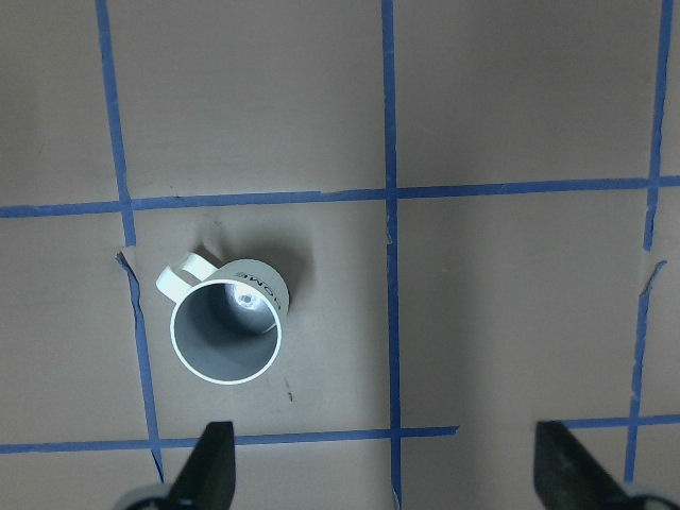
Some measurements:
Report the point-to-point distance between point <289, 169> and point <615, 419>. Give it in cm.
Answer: 40.5 cm
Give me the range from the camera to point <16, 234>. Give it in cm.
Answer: 44.7 cm
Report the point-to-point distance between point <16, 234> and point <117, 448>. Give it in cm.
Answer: 22.8 cm
